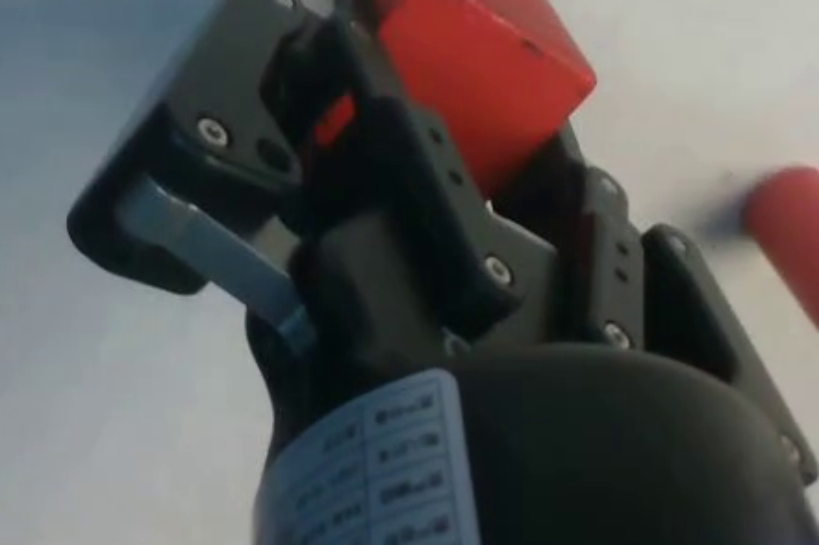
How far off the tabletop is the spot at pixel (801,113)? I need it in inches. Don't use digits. Zero inches
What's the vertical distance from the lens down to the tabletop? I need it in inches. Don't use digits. Ten inches
